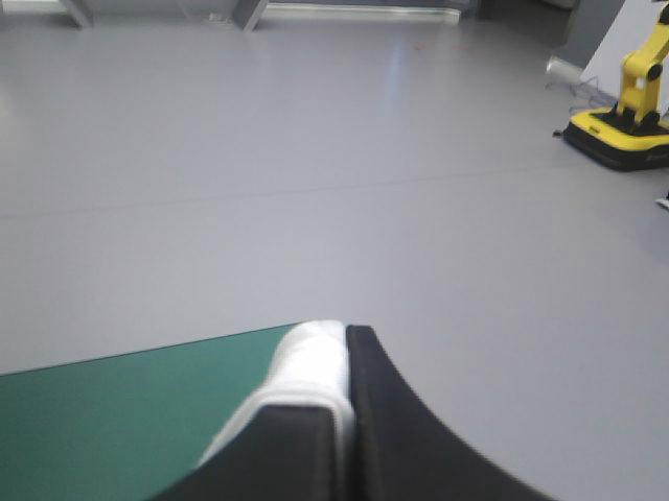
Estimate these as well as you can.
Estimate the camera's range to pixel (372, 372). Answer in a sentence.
Its depth is about 9.4 centimeters.
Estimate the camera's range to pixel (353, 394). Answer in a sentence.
Its depth is about 9.1 centimeters.
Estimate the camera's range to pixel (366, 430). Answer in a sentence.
Its depth is about 7.7 centimeters.
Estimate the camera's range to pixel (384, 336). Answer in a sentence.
Its depth is about 30.7 centimeters.
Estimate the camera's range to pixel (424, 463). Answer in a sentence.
Its depth is about 6.7 centimeters.
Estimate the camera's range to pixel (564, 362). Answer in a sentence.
Its depth is about 30.5 centimeters.
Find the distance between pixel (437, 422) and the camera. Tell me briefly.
Approximately 7.9 centimeters.
